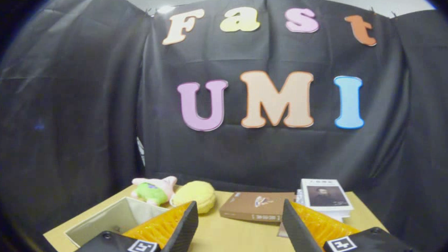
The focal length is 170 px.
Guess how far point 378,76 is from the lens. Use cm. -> Roughly 65.0cm from the viewpoint.
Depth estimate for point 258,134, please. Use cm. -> The depth is 89.4cm.
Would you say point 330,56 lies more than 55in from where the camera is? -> No
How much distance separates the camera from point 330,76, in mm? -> The depth is 758mm.
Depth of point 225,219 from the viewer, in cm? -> Roughly 54.7cm from the viewpoint.
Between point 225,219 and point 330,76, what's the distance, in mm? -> roughly 925mm
